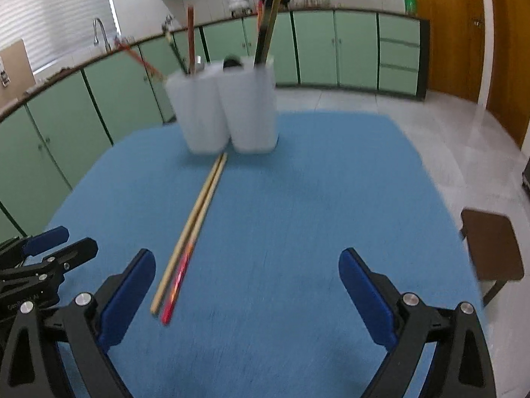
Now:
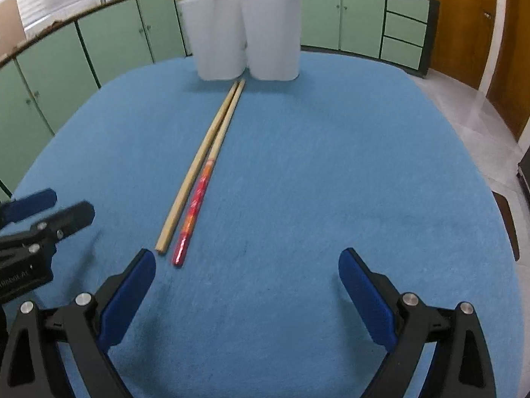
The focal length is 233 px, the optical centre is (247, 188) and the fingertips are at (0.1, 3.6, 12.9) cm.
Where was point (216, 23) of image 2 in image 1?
[197, 104]
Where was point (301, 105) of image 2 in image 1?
[278, 179]
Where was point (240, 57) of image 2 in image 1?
[223, 131]
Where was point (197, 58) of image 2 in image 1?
[185, 133]
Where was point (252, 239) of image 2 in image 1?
[226, 306]
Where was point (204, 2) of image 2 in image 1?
[184, 86]
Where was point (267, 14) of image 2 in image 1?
[241, 94]
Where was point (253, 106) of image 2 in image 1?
[233, 183]
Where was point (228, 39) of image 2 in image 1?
[210, 117]
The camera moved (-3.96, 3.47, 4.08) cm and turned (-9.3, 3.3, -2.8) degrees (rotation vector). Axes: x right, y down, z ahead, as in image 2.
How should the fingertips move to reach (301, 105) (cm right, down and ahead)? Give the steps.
Same point in image 1: (278, 179)
Lens distortion: too large to triangulate
Estimated depth ≈ 23.1 cm
Right of the camera ≈ 5.7 cm
Down from the camera ≈ -8.8 cm
From the fingertips = (right, down, depth) - fingertips = (5.7, -8.8, 23.1) - (0.1, 3.6, 12.9) = (5.6, -12.4, 10.2) cm
Would the fingertips close on that exact spot? no
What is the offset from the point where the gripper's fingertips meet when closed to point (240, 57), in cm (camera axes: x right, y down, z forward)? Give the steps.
Same point in image 1: (223, 131)
Lens distortion: too large to triangulate
Estimated depth ≈ 27.0 cm
Right of the camera ≈ -0.9 cm
Down from the camera ≈ -17.1 cm
From the fingertips = (right, down, depth) - fingertips = (-0.9, -17.1, 27.0) - (0.1, 3.6, 12.9) = (-1.0, -20.7, 14.1) cm
Would the fingertips close on that exact spot? no
